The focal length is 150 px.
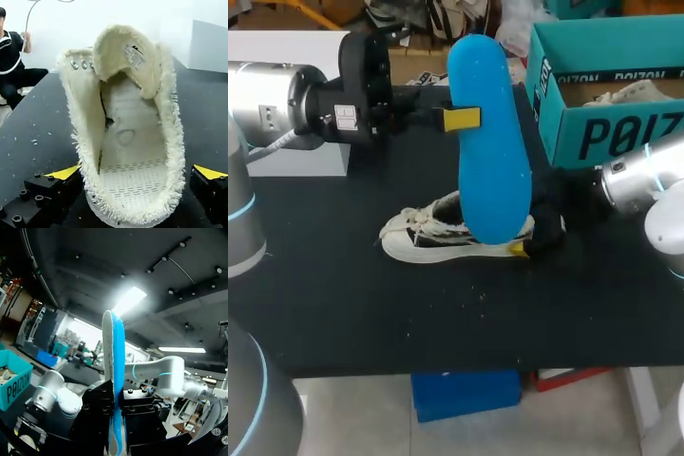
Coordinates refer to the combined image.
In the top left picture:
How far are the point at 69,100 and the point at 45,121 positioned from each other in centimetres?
11.9

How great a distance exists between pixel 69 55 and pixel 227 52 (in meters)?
0.425

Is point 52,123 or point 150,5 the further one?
point 150,5

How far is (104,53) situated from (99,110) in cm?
5.9

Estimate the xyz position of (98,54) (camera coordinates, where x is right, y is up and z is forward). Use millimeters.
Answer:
(-16, 56, 131)

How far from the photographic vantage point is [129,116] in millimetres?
164

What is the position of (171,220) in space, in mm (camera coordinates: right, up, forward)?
(41, -84, 86)

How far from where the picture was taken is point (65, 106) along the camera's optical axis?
23.2cm

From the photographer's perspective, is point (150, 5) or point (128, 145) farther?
point (150, 5)

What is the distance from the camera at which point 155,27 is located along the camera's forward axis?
126.9 centimetres

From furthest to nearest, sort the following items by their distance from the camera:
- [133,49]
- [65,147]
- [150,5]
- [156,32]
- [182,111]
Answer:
[156,32] → [150,5] → [182,111] → [65,147] → [133,49]

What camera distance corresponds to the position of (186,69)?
0.344 metres

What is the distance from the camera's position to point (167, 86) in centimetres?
9.9

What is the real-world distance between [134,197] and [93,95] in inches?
3.95

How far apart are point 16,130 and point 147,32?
148.8 centimetres

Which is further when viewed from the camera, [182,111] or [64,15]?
[64,15]

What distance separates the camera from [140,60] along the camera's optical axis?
0.453 feet

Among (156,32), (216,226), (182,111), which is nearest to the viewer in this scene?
(216,226)

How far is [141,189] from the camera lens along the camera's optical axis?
0.102m

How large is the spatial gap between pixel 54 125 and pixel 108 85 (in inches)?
3.70

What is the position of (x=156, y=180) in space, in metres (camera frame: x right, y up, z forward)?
(0.033, -0.054, 0.106)

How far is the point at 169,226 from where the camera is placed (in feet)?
0.271

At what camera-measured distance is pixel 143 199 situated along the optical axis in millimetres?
94
